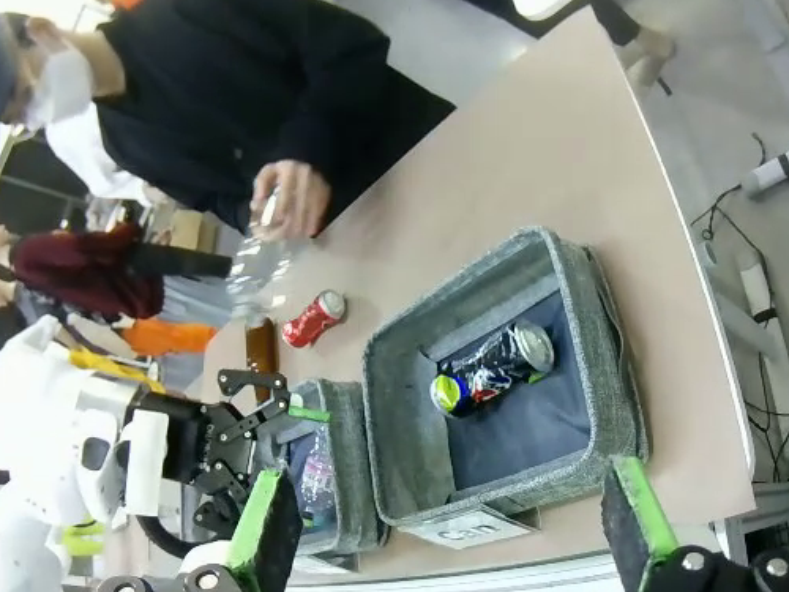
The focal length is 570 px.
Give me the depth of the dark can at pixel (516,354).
52.7 cm
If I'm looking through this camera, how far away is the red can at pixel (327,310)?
85.4 cm
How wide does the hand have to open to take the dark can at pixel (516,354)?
4.8 cm
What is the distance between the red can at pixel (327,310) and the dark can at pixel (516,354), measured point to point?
40.7 cm
